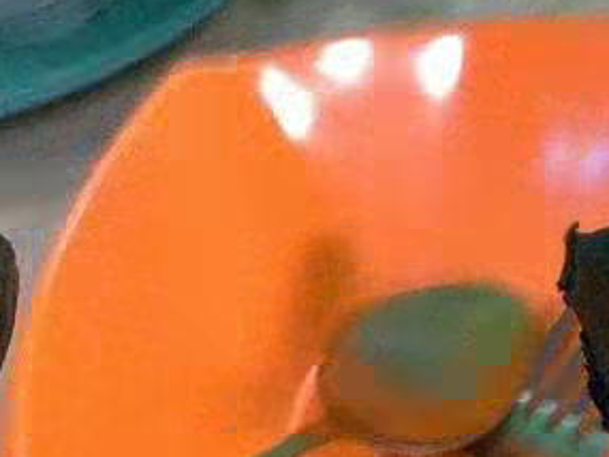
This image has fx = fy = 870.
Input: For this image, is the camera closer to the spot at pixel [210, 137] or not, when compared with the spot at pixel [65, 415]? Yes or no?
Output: no
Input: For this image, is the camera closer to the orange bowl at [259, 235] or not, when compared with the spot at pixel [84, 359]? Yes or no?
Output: no
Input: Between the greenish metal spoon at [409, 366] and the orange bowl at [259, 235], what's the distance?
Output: 4.6 centimeters
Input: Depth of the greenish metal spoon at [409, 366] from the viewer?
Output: 19.6 centimeters
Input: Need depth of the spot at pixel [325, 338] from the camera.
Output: 20.9 centimeters
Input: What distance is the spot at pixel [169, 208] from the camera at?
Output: 19.7 centimeters
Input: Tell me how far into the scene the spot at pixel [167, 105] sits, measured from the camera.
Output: 19.9 centimeters
